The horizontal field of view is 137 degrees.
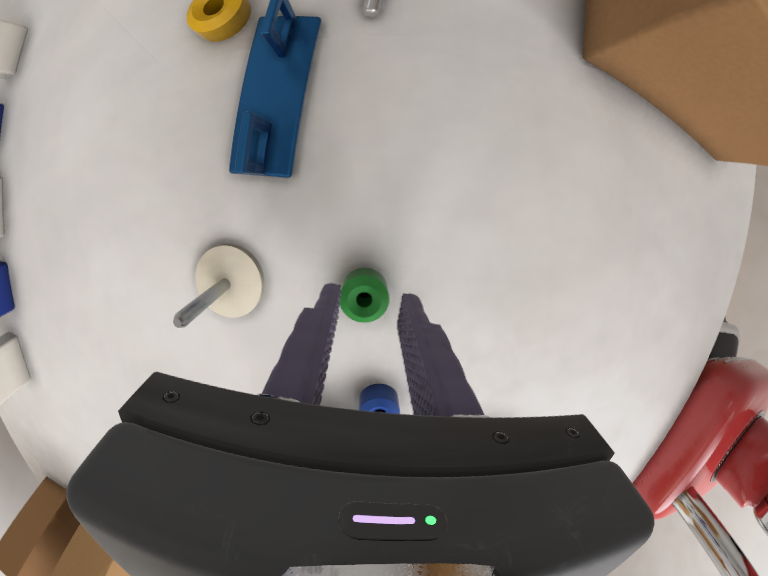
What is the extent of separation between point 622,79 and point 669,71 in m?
0.06

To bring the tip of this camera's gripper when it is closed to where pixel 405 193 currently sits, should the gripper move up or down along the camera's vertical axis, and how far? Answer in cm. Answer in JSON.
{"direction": "up", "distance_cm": 8.1}

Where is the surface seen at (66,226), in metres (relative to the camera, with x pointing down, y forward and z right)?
(-0.064, 0.213, -0.330)

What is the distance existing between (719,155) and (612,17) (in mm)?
223

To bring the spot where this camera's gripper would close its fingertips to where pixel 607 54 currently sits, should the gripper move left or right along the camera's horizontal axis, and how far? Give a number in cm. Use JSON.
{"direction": "right", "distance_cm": 18.8}

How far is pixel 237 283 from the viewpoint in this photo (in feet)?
0.76

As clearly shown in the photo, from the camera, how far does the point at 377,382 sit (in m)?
0.28

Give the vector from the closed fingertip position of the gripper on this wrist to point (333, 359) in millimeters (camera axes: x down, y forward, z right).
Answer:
(50, 61, -34)

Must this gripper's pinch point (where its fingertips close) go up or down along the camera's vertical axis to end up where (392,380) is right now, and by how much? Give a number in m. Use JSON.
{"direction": "down", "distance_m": 0.071}

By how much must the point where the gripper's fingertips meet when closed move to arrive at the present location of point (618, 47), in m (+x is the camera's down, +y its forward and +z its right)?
(-0.194, -0.060, 0.187)

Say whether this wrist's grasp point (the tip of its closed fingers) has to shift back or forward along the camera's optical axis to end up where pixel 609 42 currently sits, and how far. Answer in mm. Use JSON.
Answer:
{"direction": "back", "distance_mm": 57}

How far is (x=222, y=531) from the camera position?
36mm

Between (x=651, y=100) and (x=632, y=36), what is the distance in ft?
0.34

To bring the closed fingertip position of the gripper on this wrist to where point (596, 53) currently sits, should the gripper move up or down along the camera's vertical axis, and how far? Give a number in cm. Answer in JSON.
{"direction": "up", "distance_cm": 20.3}

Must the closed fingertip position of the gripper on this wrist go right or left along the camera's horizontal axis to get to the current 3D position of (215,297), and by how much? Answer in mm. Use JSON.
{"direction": "left", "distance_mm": 109}

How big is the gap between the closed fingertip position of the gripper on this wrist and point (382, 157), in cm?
10.7

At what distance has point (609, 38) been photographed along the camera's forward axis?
0.490 ft

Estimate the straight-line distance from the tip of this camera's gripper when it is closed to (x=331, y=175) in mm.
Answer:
98

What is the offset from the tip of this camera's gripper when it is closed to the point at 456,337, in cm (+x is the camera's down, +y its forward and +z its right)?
(3.1, 6.0, 7.1)

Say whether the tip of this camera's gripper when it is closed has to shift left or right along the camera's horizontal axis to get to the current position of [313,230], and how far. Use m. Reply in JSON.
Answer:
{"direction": "left", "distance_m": 0.043}
